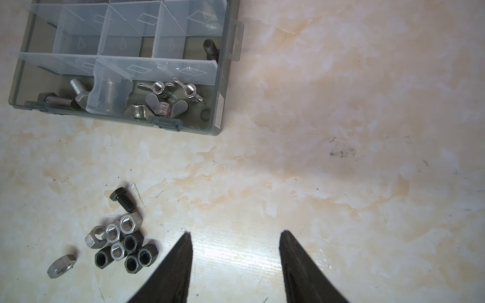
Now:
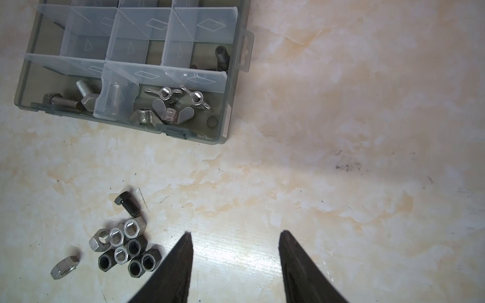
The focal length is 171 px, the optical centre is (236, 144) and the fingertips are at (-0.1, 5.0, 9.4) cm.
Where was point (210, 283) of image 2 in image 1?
[208, 277]
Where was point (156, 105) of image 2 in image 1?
[150, 99]
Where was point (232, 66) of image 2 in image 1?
[222, 56]
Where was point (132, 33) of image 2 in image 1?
[124, 30]
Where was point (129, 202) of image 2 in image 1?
[125, 198]
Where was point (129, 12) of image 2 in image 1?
[120, 7]
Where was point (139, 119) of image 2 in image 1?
[132, 114]
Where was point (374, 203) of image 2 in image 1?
[370, 189]
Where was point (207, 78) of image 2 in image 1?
[198, 69]
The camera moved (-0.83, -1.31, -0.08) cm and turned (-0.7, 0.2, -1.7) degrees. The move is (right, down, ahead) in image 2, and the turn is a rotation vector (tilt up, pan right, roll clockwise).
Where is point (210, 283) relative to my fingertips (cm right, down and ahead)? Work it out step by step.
Same point in image 1: (208, 277)
Lens distortion: small
Corrected for the turn = (208, 277) rotated by (0.7, -0.2, 1.7) degrees = (204, 273)
Parallax in y = 273 − 283 = -10 px
Pixels from centre = 273 − 144 = 129 px
Depth = (focal length × move down − pixels from centre × move ahead) / parallax = (171 × (-1.31) − 129 × (-0.08)) / (-10) = (-224.01 − (-10.32)) / (-10) = -213.69 / (-10) = 21.4 cm
Right of the camera ≈ -3.2 cm
Down from the camera ≈ 16.5 cm
From the fingertips = (right, down, depth) − fingertips = (-3.2, 16.5, 21.4) − (-0.1, 5.0, 9.4) = (-3.1, 11.5, 12.0) cm
Is that point where the fingertips would close? no
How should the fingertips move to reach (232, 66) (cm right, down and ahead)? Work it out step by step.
Same point in image 1: (222, 56)
Lens distortion: small
Corrected for the turn = (222, 56) rotated by (0.7, -0.2, 1.7) degrees = (224, 53)
Parallax in y = 53 − 66 = -13 px
Pixels from centre = 53 − 144 = -91 px
Depth = (focal length × move down − pixels from centre × move ahead) / parallax = (171 × (-1.31) − (-91) × (-0.08)) / (-13) = (-224.01 − 7.28) / (-13) = -231.29 / (-13) = 17.8 cm
Right of the camera ≈ -0.4 cm
Down from the camera ≈ -7.6 cm
From the fingertips = (right, down, depth) − fingertips = (-0.4, -7.6, 17.8) − (-0.1, 5.0, 9.4) = (-0.3, -12.6, 8.4) cm
Is that point where the fingertips would close? no
